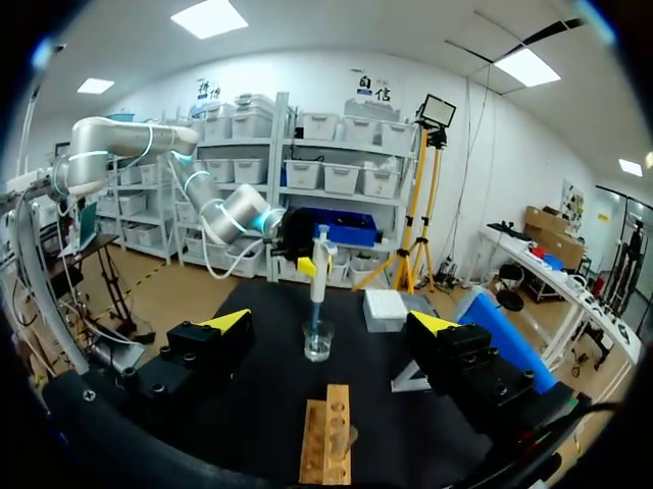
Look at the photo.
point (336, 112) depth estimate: 199.7 centimeters.
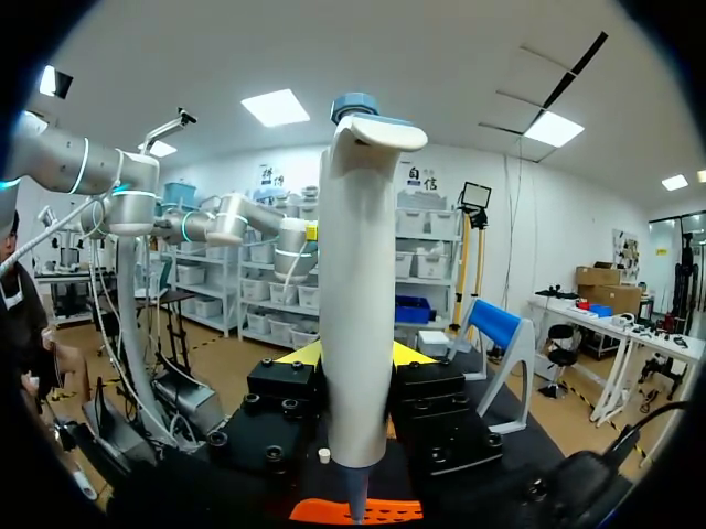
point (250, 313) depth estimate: 260.6 centimeters.
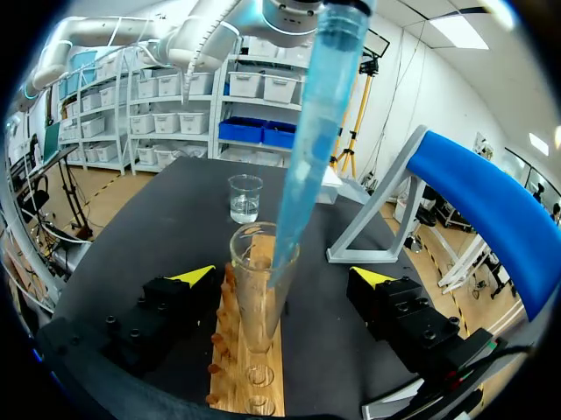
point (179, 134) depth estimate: 160.7 centimeters.
